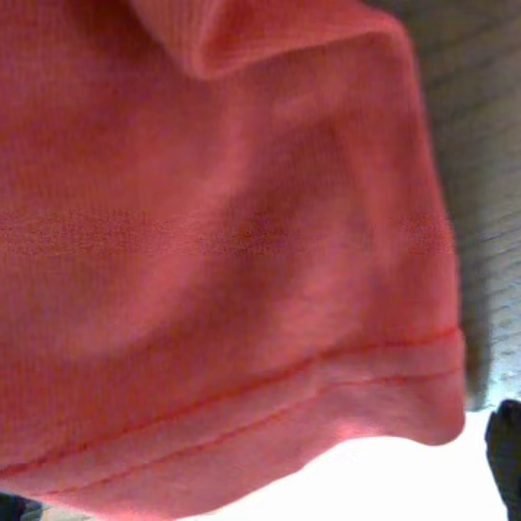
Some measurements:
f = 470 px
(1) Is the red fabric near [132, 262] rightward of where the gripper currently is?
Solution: no
